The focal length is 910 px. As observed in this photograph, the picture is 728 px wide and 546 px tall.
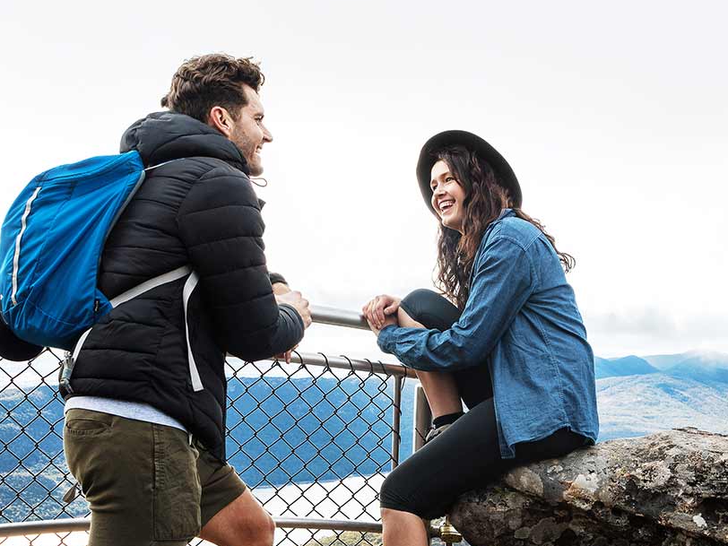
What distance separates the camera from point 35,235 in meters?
2.68

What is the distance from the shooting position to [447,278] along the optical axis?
152 inches

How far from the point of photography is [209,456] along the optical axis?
2811mm

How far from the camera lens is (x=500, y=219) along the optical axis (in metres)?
3.44

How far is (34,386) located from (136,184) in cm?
95

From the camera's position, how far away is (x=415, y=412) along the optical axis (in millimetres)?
3858

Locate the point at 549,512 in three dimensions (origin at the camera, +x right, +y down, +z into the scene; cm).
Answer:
(69, 90, 330)

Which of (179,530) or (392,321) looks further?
(392,321)

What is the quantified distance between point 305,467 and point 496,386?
2.94 feet

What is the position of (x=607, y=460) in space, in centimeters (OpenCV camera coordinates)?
(89, 69, 321)

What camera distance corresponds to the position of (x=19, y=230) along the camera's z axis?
2724 millimetres

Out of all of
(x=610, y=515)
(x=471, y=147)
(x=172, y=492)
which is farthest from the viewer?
(x=471, y=147)

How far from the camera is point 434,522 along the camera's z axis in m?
3.68

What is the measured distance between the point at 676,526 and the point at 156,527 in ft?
5.67

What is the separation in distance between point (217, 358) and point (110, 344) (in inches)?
13.0

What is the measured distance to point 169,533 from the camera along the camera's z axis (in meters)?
2.54

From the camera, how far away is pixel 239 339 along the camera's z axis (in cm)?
273

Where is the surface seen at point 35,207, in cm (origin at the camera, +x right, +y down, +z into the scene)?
(-89, -17, 274)

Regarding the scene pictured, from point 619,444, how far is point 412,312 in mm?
951

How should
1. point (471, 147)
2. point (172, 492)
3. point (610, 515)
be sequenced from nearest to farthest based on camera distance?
point (172, 492) → point (610, 515) → point (471, 147)

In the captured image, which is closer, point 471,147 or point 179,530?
point 179,530

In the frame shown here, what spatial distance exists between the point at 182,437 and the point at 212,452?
0.21 meters
